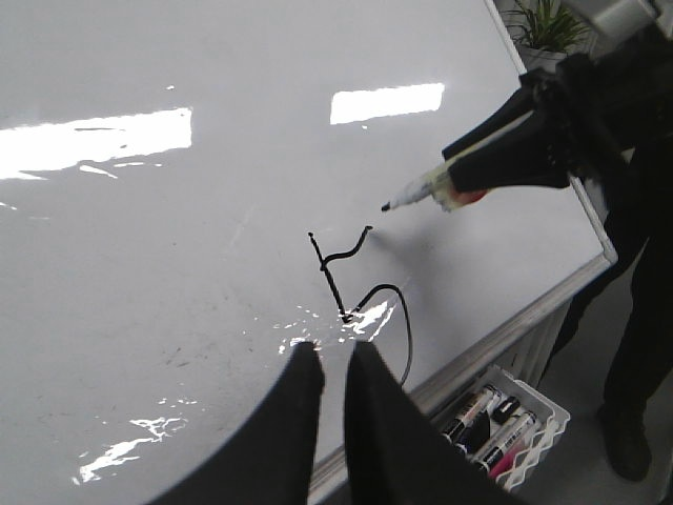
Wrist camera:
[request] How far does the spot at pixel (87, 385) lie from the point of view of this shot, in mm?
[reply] 239 mm
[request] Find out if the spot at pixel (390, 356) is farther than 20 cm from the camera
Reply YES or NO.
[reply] YES
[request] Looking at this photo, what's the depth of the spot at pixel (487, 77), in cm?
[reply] 56 cm
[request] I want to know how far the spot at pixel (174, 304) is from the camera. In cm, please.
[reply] 27 cm
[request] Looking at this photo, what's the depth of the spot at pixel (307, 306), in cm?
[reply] 33 cm
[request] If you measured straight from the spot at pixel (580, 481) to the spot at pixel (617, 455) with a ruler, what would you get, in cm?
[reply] 16 cm
